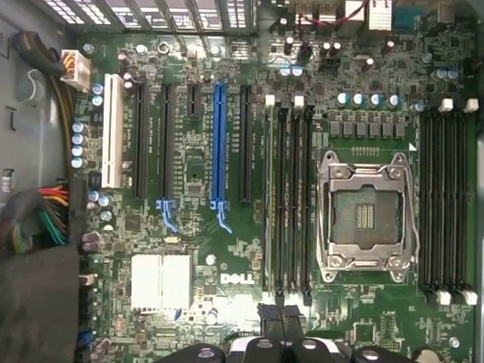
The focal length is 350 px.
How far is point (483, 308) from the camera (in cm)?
27.6
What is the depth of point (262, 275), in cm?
27.9
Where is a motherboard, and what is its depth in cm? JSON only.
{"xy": [277, 170], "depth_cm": 28.1}
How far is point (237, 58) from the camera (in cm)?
28.4
